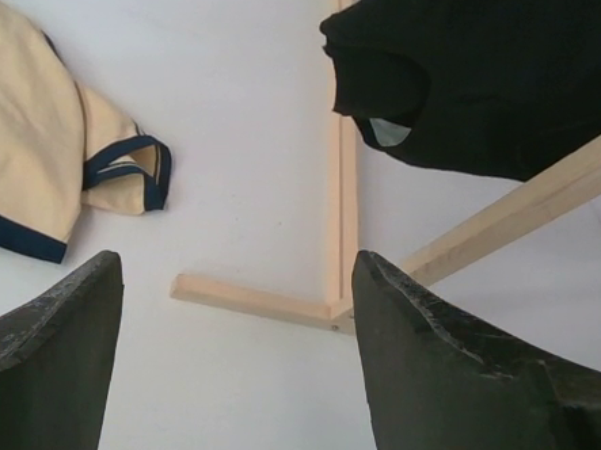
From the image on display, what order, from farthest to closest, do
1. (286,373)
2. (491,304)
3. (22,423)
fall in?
(491,304)
(286,373)
(22,423)

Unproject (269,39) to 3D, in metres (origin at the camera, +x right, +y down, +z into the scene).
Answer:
(-0.033, -0.192, 0.595)

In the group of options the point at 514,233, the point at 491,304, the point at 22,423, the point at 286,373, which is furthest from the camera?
the point at 491,304

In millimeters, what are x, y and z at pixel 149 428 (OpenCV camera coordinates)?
(-103, 138, 395)

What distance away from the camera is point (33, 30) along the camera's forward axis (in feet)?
1.488

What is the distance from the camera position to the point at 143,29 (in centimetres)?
53.2

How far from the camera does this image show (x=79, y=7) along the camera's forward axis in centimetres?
51.1

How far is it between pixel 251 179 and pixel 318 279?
0.105 m

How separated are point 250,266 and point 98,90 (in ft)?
0.656

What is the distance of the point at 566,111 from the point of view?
0.295m

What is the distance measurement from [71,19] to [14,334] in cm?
48.9

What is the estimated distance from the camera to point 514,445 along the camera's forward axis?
6.7 cm

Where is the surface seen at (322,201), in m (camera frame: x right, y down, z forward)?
(0.018, -0.022, 0.536)

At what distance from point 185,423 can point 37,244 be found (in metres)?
0.163

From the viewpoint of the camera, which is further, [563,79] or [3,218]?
[3,218]

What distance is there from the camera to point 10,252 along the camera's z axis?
40.0cm

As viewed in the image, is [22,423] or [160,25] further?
[160,25]

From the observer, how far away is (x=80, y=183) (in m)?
0.426

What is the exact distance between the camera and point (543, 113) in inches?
11.91

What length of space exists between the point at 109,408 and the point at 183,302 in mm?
93

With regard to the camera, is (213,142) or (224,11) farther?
(224,11)

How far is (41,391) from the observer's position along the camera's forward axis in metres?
0.086

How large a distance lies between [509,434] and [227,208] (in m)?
0.433
